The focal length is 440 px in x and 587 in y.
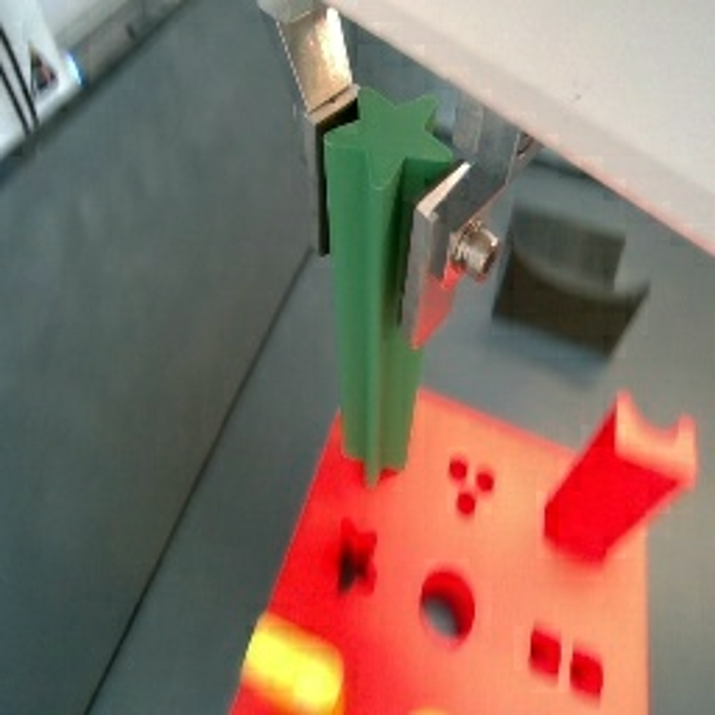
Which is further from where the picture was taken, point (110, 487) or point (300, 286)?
point (300, 286)

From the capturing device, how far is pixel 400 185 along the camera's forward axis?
12.3cm

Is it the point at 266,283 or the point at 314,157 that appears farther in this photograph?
the point at 266,283

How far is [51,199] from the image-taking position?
0.32 meters

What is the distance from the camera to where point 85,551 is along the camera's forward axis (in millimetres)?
303

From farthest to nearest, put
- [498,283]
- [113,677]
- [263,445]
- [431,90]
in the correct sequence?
1. [431,90]
2. [498,283]
3. [263,445]
4. [113,677]

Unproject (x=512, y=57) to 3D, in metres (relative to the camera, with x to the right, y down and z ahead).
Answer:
(0.026, -0.036, 0.069)

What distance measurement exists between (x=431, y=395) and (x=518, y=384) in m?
0.09

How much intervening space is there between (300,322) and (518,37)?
1.288ft

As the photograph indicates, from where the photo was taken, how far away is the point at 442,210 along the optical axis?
112 millimetres

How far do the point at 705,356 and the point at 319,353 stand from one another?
0.39 m

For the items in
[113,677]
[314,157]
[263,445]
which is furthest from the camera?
[263,445]

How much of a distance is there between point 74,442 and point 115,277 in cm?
9.9

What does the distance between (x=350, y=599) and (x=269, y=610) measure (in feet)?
0.17

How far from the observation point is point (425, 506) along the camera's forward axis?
313 mm

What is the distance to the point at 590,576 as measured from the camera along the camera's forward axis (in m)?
0.29

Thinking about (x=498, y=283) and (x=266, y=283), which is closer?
(x=266, y=283)

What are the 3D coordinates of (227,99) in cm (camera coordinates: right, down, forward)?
(-12.2, -19.7, 43.7)

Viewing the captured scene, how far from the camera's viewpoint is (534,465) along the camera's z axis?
1.077 feet

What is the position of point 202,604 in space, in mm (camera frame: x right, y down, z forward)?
(-111, 139, 329)

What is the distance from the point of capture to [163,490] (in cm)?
34.8

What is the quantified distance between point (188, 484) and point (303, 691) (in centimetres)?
22.4

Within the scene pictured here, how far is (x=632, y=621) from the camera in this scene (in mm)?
278
